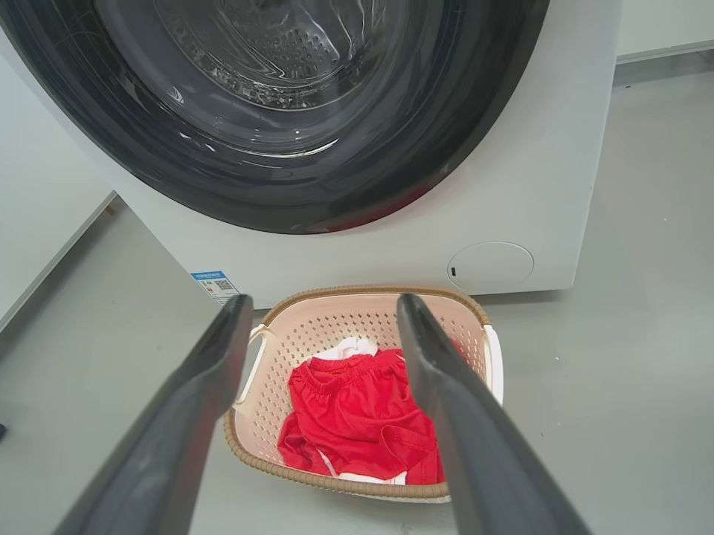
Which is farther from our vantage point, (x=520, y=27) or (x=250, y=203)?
(x=250, y=203)

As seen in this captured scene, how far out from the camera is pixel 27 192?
854 mm

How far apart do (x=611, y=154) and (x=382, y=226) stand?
542 mm

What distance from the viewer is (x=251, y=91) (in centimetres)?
42.5

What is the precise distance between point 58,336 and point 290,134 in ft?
2.777

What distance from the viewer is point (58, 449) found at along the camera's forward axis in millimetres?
594

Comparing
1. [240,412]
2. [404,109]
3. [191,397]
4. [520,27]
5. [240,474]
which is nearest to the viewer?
[191,397]

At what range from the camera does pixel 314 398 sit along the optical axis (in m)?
0.482

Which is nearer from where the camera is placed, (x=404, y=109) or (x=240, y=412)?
(x=404, y=109)

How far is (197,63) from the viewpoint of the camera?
16.31 inches

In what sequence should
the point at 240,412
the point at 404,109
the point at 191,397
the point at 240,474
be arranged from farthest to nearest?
the point at 240,474 → the point at 240,412 → the point at 404,109 → the point at 191,397

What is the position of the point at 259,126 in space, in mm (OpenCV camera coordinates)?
(-111, -162, 428)

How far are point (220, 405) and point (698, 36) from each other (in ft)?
3.875

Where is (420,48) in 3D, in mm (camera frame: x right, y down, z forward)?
(55, -188, 329)

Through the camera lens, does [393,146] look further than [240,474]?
No

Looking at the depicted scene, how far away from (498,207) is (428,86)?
0.176 meters

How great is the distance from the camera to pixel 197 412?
0.238 feet

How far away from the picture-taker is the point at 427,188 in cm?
40.4

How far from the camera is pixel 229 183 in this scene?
44.5 centimetres

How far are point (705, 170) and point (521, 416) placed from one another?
0.555m

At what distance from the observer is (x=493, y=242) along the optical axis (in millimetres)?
489

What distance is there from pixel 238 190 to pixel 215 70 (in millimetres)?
133

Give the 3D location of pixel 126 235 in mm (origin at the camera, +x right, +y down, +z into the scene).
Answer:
(-672, -93, 1039)
